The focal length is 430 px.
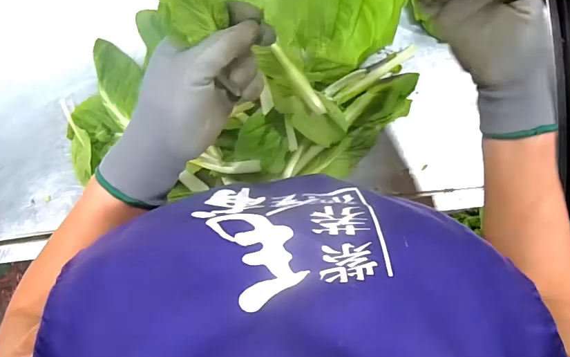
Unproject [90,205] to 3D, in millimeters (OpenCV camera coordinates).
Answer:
(-150, 17, 305)

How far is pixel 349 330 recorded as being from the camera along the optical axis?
17.7 cm

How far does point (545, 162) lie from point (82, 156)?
461 mm

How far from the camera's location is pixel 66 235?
0.310 metres

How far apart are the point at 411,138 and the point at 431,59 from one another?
10.2 centimetres

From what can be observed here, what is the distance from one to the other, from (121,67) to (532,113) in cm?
39.0

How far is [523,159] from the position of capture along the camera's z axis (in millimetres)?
299

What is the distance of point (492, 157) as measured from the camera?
1.059ft

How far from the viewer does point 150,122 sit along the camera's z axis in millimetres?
296

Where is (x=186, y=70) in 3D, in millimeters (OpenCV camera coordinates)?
(-68, -76, 284)

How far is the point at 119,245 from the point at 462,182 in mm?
415

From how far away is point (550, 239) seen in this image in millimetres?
300

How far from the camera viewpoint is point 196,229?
0.774ft

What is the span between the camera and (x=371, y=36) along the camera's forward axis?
0.223 meters

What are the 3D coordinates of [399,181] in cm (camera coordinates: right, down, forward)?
(13.3, 0.2, 48.4)

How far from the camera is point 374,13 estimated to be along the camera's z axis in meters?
0.222
